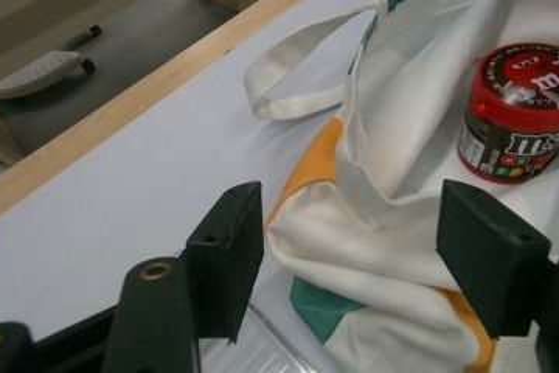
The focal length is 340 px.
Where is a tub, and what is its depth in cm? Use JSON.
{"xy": [524, 109], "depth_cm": 18.8}
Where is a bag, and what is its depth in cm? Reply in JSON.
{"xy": [376, 202], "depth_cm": 16.9}
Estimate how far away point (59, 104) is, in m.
1.482
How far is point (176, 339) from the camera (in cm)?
5.1
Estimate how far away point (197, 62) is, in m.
0.437
